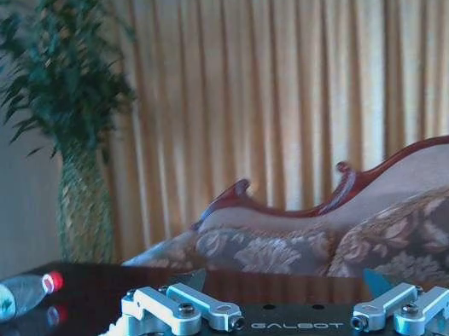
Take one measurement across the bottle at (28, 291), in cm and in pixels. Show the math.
Real size ~ 5.8 cm
Edge pixels: (23, 275), (33, 307)
Apparent size = sqrt((33 - 23)**2 + (307 - 275)**2) = 34 px
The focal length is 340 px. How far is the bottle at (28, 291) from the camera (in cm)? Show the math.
Distance from the camera = focal length * real size / apparent size = 340 * 5.8 / 34 = 58.0 cm
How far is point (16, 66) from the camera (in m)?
1.870
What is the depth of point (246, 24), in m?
2.327
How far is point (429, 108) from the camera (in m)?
2.142
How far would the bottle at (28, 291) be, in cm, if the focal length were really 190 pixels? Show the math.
Distance from the camera = focal length * real size / apparent size = 190 * 5.8 / 34 = 32.4 cm
